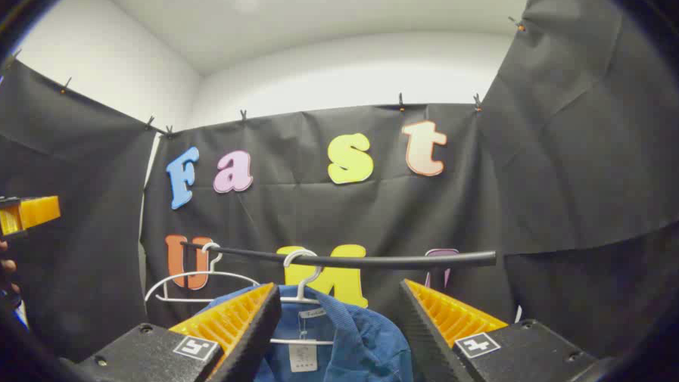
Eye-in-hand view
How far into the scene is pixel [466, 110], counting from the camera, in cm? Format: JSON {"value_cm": 104.3}
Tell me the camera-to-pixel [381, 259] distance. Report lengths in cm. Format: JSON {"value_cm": 27.7}
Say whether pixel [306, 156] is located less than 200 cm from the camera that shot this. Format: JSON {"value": true}
